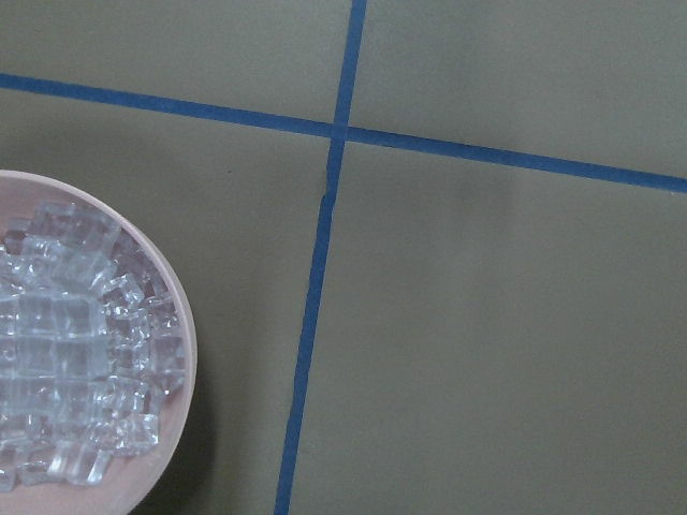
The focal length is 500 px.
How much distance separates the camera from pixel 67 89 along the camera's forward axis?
344 millimetres

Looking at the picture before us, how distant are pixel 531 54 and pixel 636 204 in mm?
130

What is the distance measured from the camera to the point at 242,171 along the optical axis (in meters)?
0.348

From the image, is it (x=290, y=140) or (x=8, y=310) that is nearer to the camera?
(x=8, y=310)

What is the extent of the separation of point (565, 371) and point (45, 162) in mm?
395

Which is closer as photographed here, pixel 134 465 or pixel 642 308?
pixel 134 465

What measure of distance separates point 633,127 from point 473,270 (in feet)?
0.503

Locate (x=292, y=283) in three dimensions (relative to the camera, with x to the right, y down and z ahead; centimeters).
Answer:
(-3.7, 2.0, 35.0)

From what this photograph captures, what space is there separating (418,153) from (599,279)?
15.8 cm

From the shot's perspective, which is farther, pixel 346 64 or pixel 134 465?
pixel 346 64

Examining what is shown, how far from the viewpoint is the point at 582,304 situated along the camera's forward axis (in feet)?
1.163

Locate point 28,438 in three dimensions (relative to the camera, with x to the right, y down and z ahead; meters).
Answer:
(-0.187, 0.108, 0.292)

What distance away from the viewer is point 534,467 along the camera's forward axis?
356 mm

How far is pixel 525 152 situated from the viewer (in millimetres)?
351

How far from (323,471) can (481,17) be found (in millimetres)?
340

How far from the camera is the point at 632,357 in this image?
1.167ft

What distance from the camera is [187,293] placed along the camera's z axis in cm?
34.8

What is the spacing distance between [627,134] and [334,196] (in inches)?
8.39

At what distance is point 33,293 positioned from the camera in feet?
0.944

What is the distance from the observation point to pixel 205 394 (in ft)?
1.149

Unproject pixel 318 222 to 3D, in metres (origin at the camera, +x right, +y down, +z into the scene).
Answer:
(-0.019, -0.023, 0.350)
